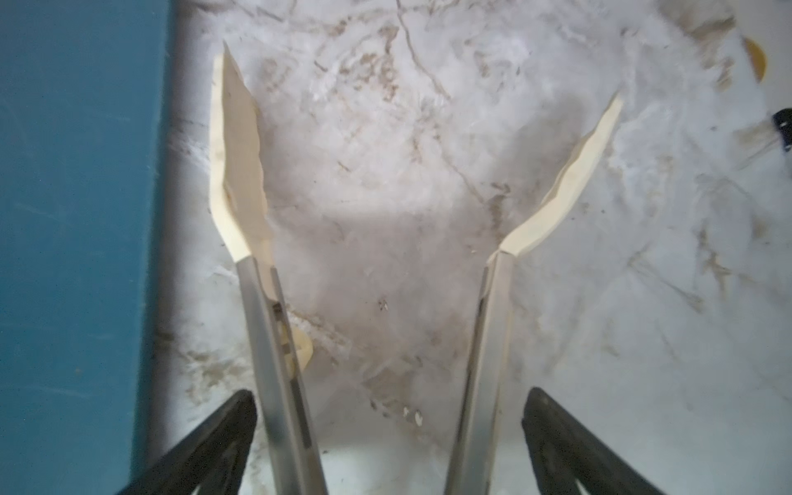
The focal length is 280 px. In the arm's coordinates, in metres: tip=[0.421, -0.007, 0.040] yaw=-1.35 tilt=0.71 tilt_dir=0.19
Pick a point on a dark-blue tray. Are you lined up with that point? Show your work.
Dark-blue tray: pixel (77, 215)
Where the gripper would land, going straight down: (385, 386)
Error right in the image ≈ -0.132 m
Error up in the image ≈ 0.068 m
Image right, in the arm's axes = (cos(yaw), sin(yaw)) = (cos(-1.35), sin(-1.35)) = (0.219, -0.976)
Image up, in the arm's axes = (-sin(yaw), cos(yaw)) = (0.976, 0.219)
Move = error right × image right + error up × image up = -0.132 × (0.219, -0.976) + 0.068 × (0.976, 0.219) = (0.037, 0.144) m
New position = tip + move = (0.421, -0.007) + (0.037, 0.144) = (0.458, 0.137) m
Distance to move = √(0.037² + 0.144²) = 0.149 m
Lined up (within 0.02 m)? 0.149 ≥ 0.02, so no
